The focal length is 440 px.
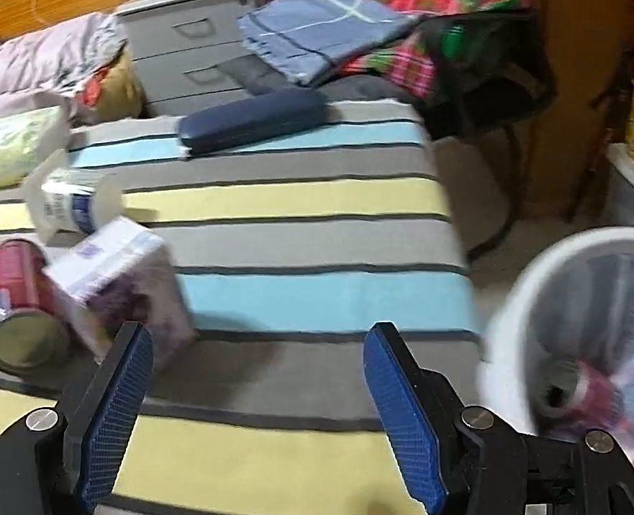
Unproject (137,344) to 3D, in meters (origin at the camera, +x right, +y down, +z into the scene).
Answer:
(-0.044, 0.022, 0.103)

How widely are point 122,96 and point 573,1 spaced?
1.136m

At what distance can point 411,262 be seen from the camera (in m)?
0.268

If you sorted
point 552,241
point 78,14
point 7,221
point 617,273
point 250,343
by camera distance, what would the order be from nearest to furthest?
point 250,343, point 617,273, point 7,221, point 552,241, point 78,14

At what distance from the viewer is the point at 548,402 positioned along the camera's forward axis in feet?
0.920

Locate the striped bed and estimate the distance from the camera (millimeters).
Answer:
[300, 250], 286 millimeters

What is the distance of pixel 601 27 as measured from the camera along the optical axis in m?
0.720

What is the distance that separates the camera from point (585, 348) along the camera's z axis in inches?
12.15

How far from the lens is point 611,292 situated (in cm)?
27.8

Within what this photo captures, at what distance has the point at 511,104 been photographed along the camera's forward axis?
0.733 metres

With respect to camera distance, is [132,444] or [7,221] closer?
[132,444]

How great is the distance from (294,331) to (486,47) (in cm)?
61.5

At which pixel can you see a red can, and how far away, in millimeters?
(581, 390), 260 millimeters

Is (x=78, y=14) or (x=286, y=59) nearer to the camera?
(x=286, y=59)

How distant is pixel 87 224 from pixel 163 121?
202 millimetres

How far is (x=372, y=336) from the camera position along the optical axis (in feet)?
0.383

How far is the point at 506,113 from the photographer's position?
0.722 meters

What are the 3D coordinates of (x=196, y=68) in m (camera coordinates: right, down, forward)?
(-0.322, -0.520, 1.109)
